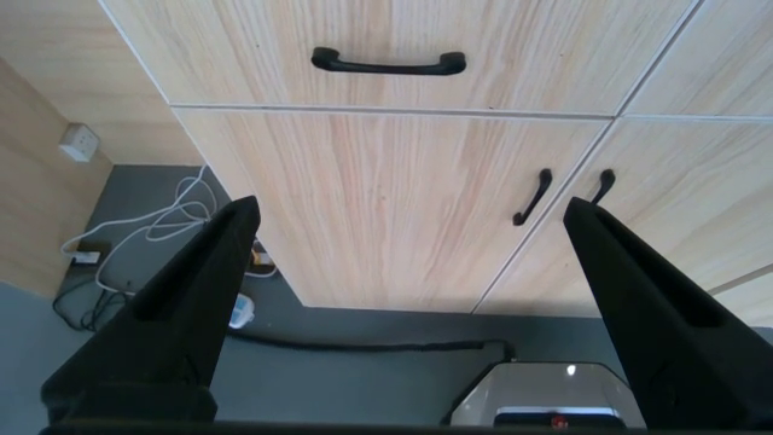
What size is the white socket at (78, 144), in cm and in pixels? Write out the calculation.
Physical size ≈ 9.5 cm
Opposite edges: (71, 157), (88, 127)
Size in pixels = sqrt((88 - 71)^2 + (157 - 127)^2) = 34 px
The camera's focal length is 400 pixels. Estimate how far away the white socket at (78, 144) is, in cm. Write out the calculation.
Distance = focal length * physical size / size in pixels = 400 * 9.5 / 34 = 111.8 cm
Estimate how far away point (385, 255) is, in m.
0.713
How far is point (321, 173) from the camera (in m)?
0.491
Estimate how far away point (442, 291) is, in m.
0.881
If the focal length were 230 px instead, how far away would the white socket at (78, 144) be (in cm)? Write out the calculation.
Distance = focal length * physical size / size in pixels = 230 * 9.5 / 34 = 64.3 cm
